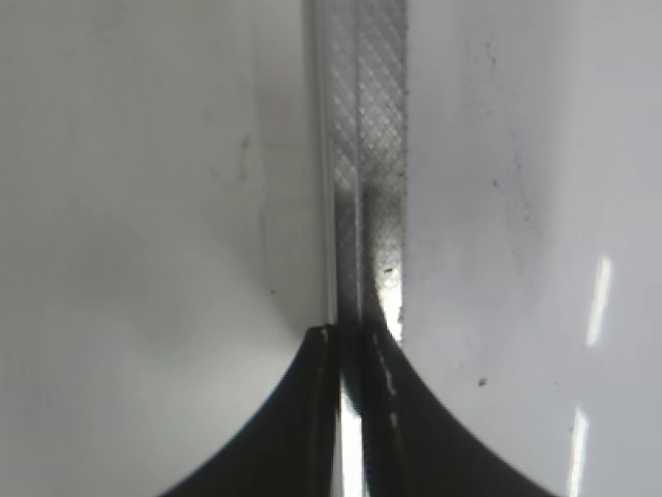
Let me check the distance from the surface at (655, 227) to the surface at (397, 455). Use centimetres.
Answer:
They're about 10.0 centimeters apart.
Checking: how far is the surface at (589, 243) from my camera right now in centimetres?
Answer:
Its depth is about 12.9 centimeters.
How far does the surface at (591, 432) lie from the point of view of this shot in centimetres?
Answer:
Maybe 14.9 centimeters.
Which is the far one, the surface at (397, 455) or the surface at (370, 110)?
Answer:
The surface at (370, 110) is more distant.
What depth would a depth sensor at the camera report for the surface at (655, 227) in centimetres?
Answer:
Its depth is about 13.0 centimeters.
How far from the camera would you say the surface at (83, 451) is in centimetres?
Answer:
13.1 centimeters from the camera.
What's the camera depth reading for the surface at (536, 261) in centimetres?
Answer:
12.8 centimeters or so.
